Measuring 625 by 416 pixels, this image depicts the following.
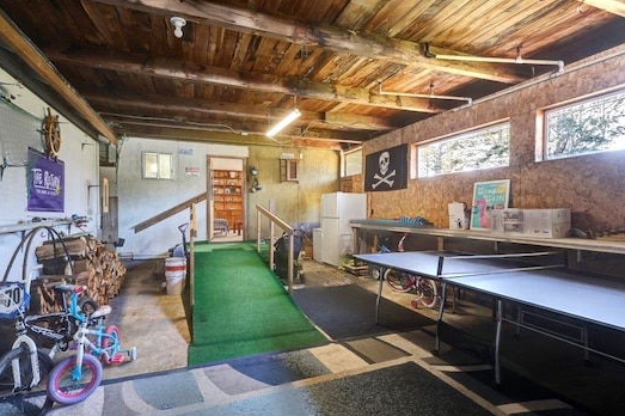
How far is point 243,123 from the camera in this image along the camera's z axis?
268 inches

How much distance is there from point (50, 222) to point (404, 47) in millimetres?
4429

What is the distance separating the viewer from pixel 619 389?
98.1 inches

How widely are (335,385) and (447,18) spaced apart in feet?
11.7

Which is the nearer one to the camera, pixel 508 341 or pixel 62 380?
pixel 62 380

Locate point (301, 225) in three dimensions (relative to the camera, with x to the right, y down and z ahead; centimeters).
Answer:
(-35, 51, 833)

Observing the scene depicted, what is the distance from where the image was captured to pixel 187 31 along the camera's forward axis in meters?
3.16

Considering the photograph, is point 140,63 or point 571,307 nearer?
point 571,307

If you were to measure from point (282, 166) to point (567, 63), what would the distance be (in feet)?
19.2

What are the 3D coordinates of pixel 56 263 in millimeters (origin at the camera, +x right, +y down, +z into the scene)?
(-3123, 681, 3409)

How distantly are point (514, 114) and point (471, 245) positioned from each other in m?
1.99

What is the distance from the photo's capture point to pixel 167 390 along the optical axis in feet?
7.53

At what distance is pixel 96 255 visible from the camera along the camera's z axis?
4.13 metres

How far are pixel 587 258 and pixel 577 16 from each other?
251cm

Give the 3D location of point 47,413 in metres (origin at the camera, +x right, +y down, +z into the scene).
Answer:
(-1.95, 1.50, 2.02)

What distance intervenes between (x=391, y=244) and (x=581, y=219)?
3370 mm

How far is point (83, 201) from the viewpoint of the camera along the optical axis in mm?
4934

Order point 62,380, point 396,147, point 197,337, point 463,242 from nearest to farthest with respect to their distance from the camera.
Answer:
point 62,380 < point 197,337 < point 463,242 < point 396,147

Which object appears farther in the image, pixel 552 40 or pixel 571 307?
pixel 552 40

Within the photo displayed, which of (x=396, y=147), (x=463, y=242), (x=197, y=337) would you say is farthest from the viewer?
(x=396, y=147)

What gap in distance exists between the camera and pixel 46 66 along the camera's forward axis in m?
2.85

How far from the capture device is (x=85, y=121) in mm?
5146

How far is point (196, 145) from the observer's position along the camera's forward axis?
7.13 meters
